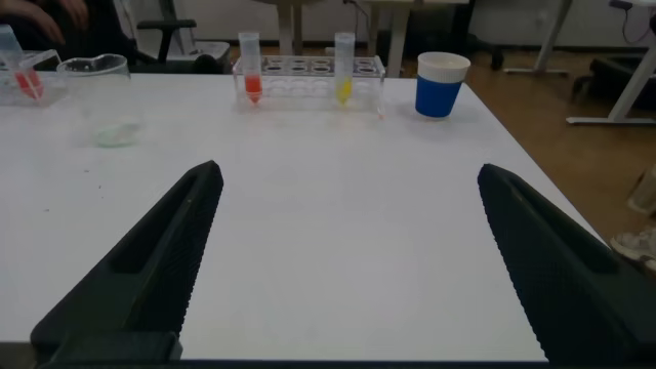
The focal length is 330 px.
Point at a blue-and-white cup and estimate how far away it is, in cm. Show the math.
Position in the image: (443, 66)
Edge pixels: (440, 116), (444, 52)
Size in pixels = sqrt((444 - 440)^2 + (116 - 52)^2) = 64 px
Physical size ≈ 10.3 cm
Depth = focal length * physical size / size in pixels = 330 * 10.3 / 64 = 53.1 cm
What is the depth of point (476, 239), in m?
0.342
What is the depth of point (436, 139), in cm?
49.8
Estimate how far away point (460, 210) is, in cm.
37.6
